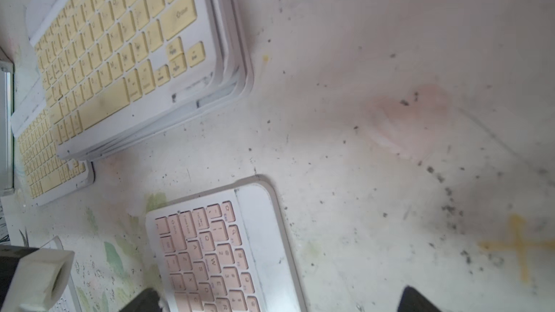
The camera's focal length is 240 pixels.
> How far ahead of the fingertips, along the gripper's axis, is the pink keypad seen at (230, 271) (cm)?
7.3 cm
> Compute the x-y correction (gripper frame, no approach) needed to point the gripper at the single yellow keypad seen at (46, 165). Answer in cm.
Left: 33.9 cm, down: 7.5 cm
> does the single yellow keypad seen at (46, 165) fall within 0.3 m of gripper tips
No
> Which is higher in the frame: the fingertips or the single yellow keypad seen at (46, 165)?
The single yellow keypad seen at (46, 165)
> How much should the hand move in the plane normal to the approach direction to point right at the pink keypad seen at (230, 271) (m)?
Left: 0.040 m, down: 0.072 m
